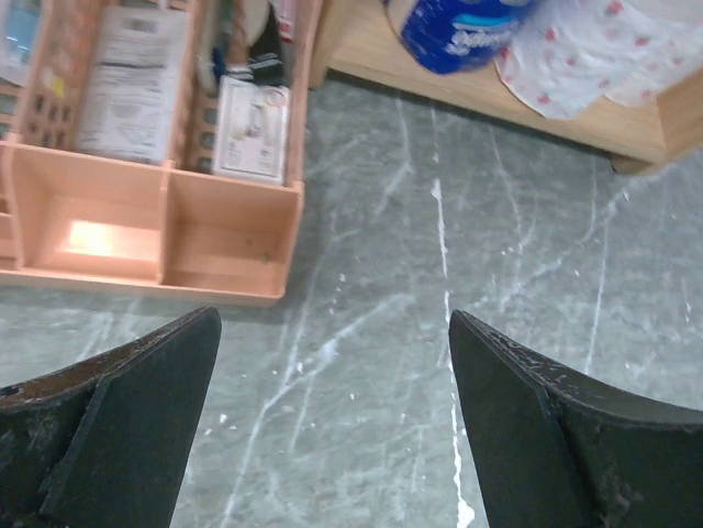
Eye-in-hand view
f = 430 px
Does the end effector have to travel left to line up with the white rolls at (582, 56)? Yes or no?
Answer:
No
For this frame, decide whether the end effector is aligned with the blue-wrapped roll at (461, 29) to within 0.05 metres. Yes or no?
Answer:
No
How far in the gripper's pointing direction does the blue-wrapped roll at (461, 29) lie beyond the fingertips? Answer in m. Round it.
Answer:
Something like 0.26 metres.
